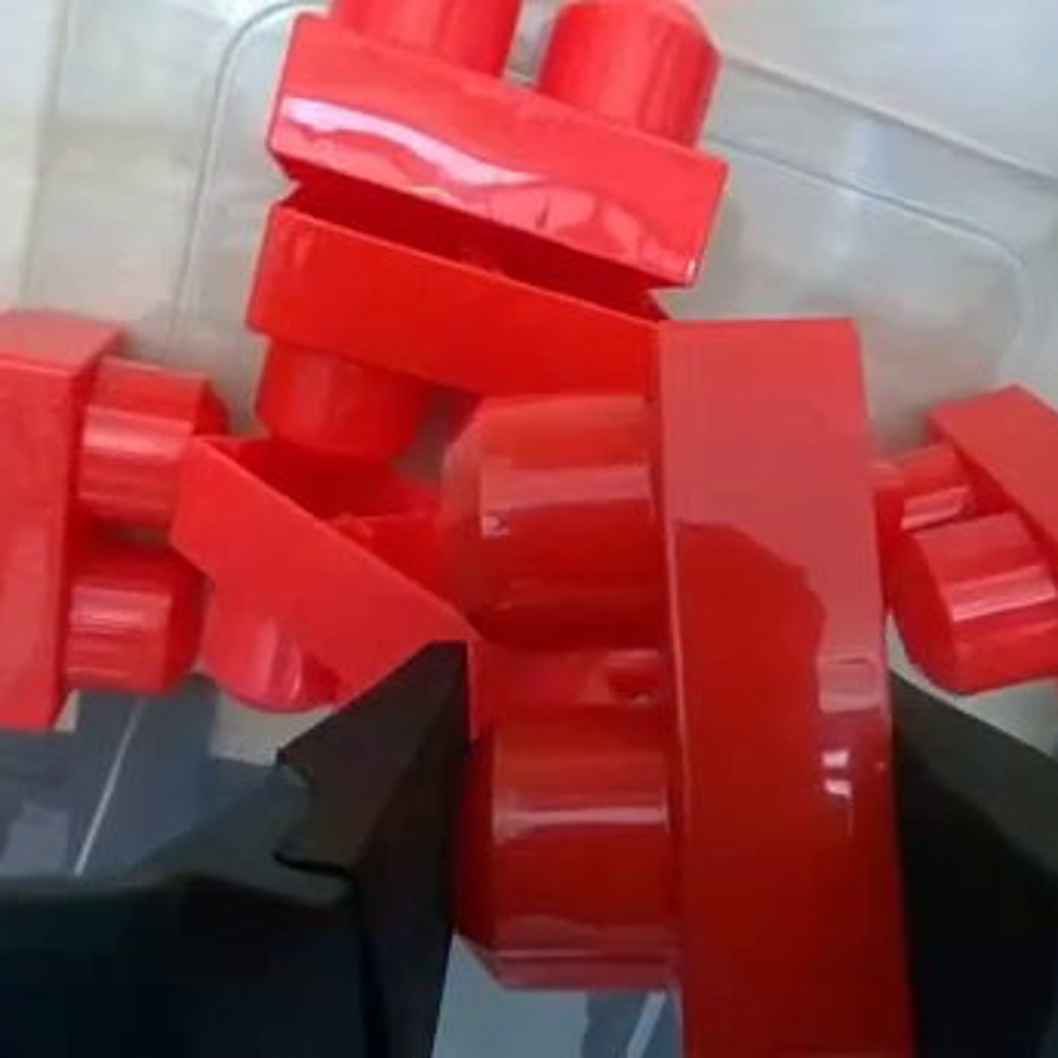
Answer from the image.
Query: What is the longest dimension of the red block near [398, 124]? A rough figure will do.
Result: Probably 6 cm.
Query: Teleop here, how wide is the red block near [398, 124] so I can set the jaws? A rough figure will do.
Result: 2 cm wide.
